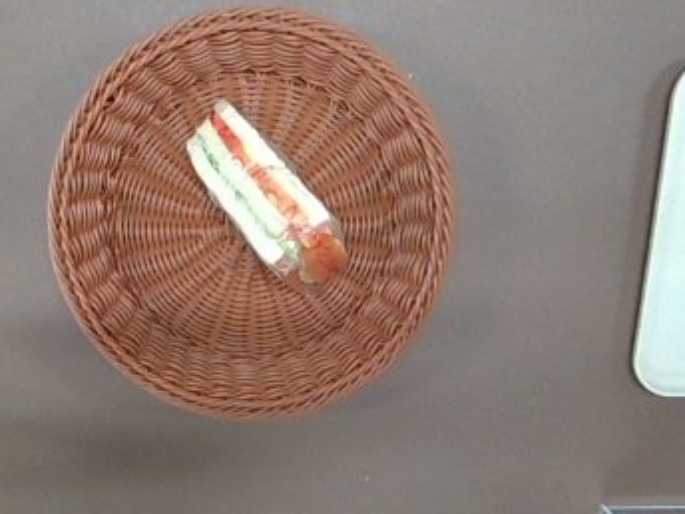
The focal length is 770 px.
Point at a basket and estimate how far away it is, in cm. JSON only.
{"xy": [168, 287], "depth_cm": 61.3}
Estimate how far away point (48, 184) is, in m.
0.608
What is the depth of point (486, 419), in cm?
65.0
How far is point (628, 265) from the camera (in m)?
0.609
